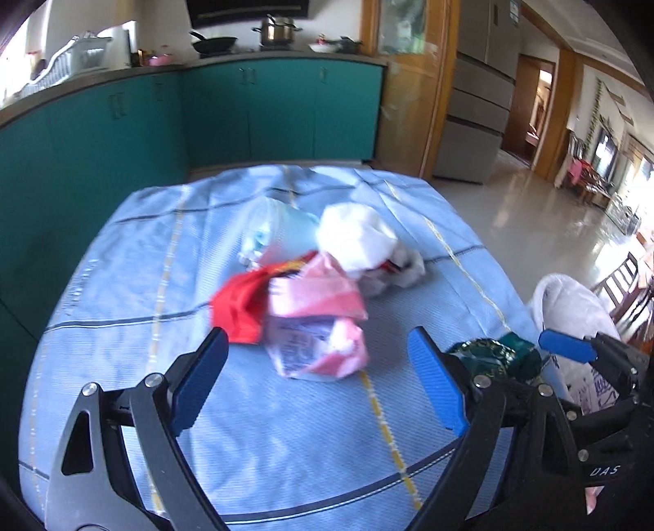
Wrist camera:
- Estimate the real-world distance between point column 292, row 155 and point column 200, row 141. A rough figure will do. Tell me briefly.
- Between point column 292, row 155 and point column 200, row 141, the distance is 0.63 metres.
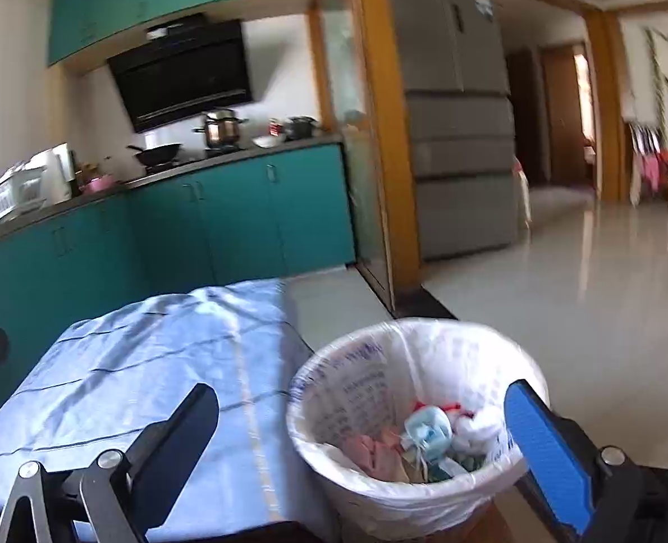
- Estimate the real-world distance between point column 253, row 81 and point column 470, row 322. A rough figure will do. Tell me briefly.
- Between point column 253, row 81 and point column 470, row 322, the distance is 2.04 metres.
